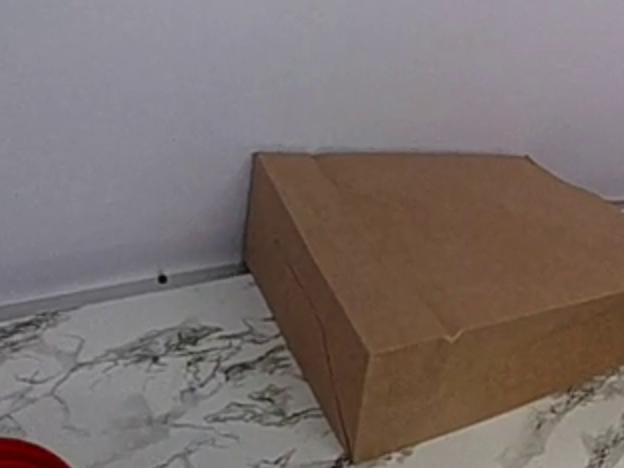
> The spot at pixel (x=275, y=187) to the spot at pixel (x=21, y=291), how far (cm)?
27.0 cm
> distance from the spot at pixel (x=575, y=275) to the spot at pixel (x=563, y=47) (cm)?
29.4 cm
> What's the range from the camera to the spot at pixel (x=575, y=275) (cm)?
48.9 cm
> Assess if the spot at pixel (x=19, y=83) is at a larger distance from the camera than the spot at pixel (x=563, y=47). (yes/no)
No
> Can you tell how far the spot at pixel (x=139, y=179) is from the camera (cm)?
59.3 cm
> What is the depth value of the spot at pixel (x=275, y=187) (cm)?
56.2 cm
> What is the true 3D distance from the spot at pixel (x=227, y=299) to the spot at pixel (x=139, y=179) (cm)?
13.5 cm
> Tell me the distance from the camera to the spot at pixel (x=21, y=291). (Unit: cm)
61.1 cm
